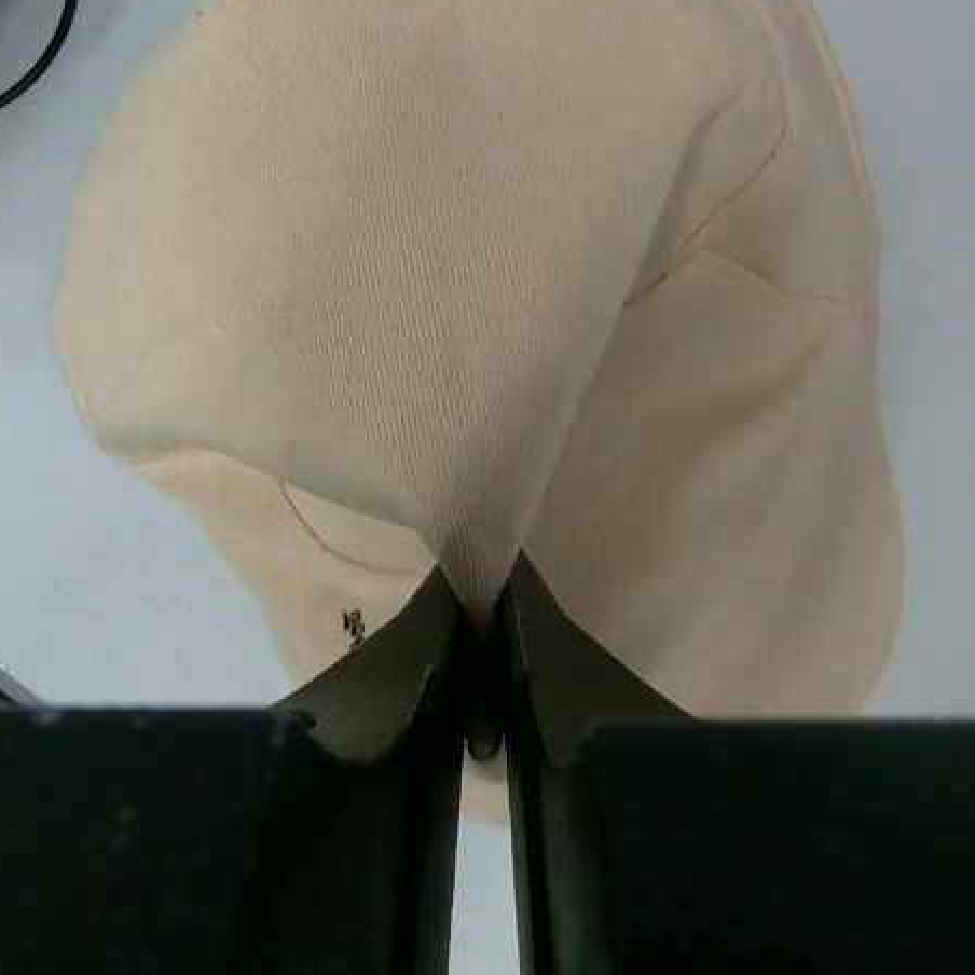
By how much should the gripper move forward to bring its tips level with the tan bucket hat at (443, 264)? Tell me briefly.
The axial distance from the jaws to the tan bucket hat at (443, 264) is 2.8cm.
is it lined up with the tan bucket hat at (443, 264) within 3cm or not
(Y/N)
N
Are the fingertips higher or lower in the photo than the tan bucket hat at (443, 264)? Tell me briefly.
The fingertips are lower in the photo.
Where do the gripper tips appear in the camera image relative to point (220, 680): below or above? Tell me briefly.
The gripper tips appear above point (220, 680) in the camera image.
